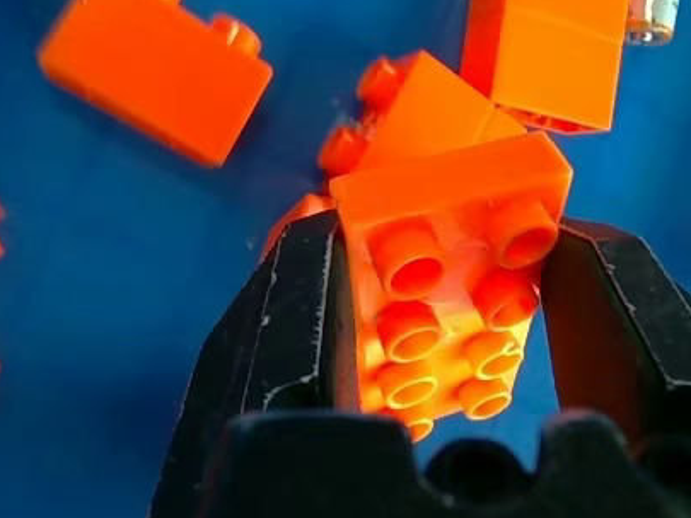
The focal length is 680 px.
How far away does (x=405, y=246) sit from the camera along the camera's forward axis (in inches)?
3.73

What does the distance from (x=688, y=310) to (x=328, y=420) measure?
1.64 inches

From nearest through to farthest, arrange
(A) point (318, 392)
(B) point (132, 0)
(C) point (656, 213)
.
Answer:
1. (A) point (318, 392)
2. (B) point (132, 0)
3. (C) point (656, 213)

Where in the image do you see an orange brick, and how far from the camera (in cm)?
(447, 273), 10.4 cm

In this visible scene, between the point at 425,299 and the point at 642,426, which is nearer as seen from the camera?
the point at 642,426

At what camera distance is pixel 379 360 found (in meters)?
0.12

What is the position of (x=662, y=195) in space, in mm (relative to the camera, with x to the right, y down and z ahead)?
(84, -17, 172)

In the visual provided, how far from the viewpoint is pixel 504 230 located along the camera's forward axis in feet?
0.31

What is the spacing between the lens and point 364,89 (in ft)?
0.41

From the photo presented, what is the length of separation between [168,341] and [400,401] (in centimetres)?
4.5

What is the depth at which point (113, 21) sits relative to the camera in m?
0.10

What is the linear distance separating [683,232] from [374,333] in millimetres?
108

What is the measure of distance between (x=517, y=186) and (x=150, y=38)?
61 millimetres

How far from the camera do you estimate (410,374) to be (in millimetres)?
117

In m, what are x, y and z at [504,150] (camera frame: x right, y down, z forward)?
(0.025, -0.017, 0.102)

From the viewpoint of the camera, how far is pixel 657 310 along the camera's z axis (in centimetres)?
7.2

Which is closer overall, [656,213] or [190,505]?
[190,505]

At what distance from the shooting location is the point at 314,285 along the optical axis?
0.09 metres
